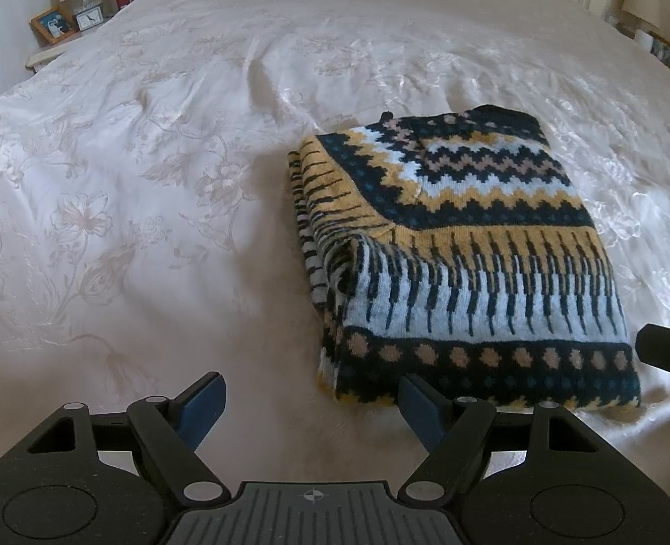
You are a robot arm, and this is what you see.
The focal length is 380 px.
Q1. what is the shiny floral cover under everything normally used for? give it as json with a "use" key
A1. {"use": "covering a bed"}

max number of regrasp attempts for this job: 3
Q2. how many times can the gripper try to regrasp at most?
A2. 3 attempts at most

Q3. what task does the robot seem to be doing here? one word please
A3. folding

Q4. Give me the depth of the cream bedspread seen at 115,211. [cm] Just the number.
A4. 23.8

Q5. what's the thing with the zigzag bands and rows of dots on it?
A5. it's a patterned knit sweater.

